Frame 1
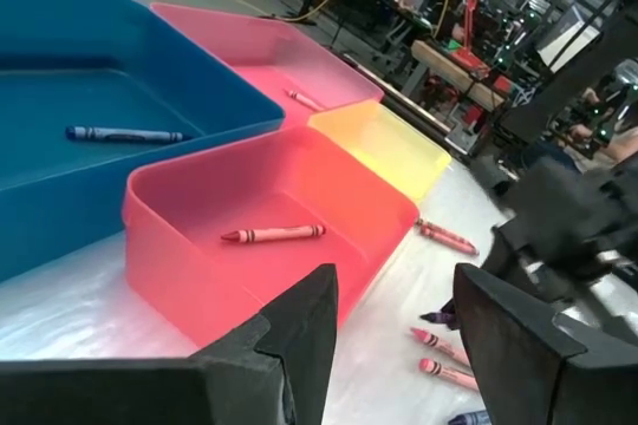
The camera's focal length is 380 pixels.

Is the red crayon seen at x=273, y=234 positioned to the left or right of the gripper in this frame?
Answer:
left
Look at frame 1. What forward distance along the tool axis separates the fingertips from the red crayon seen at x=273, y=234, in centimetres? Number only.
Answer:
18.2
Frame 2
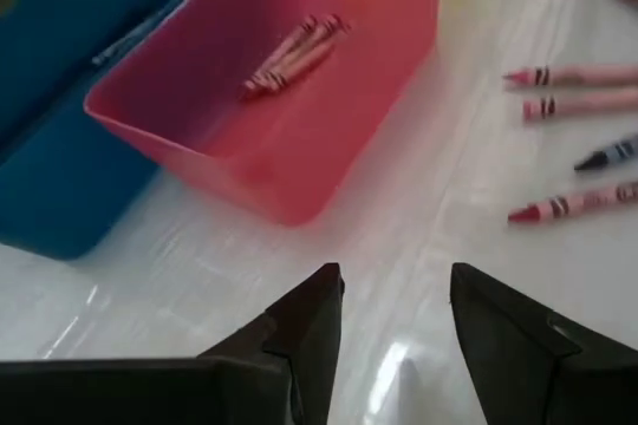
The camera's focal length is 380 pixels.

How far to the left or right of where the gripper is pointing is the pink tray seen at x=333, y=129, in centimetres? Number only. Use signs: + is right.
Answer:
-2.5
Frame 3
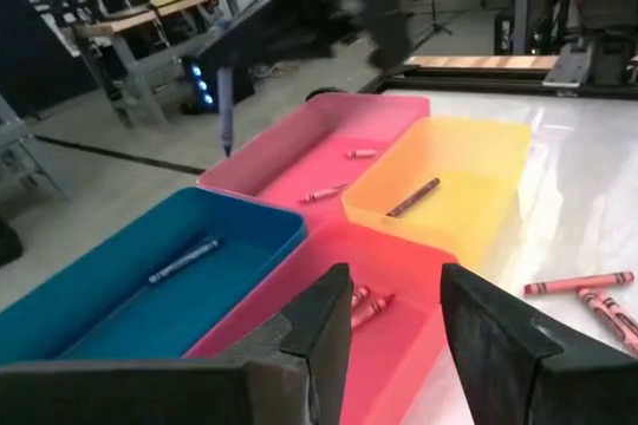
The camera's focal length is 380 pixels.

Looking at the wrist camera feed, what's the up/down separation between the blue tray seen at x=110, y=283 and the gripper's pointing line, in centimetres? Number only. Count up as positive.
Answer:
-14.5
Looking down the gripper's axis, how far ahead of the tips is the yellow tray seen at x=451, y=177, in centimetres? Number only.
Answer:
35.7
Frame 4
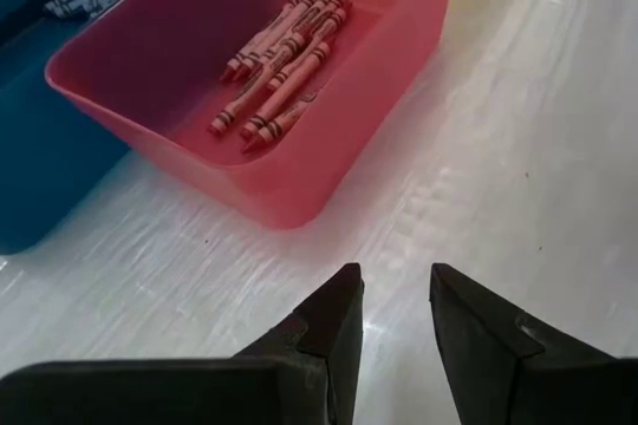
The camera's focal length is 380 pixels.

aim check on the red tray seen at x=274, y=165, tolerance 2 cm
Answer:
no
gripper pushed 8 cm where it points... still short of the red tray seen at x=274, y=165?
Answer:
no
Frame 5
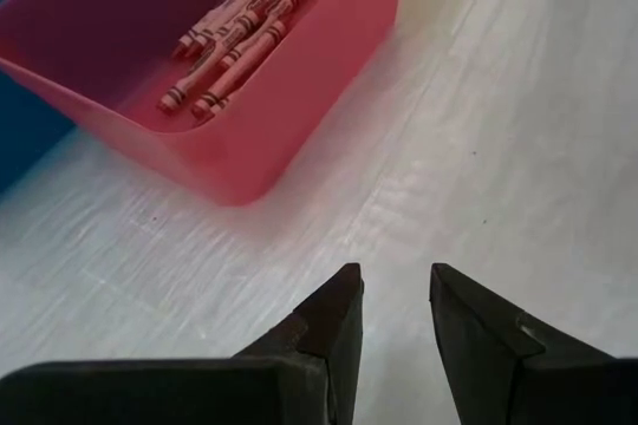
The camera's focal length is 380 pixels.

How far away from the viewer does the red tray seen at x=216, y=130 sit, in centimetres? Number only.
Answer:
13.3
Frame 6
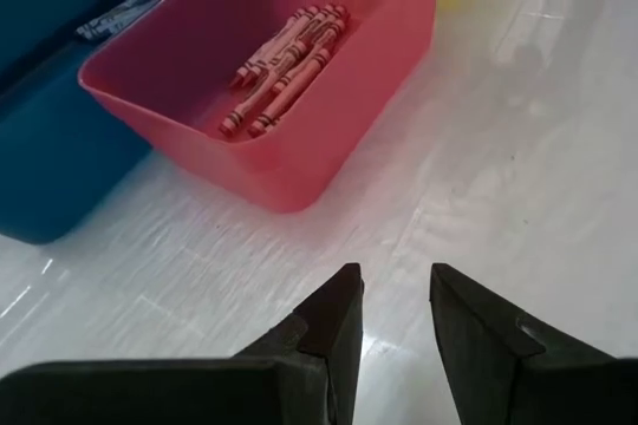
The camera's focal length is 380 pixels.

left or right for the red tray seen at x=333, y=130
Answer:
left
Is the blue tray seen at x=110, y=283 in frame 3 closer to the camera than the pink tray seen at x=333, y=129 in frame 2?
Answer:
no
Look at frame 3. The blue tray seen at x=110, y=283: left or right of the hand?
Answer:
left
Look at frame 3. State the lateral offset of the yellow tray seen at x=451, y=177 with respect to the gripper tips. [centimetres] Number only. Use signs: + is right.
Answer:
10.0
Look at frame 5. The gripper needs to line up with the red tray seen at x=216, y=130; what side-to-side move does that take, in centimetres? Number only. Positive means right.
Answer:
-6.0
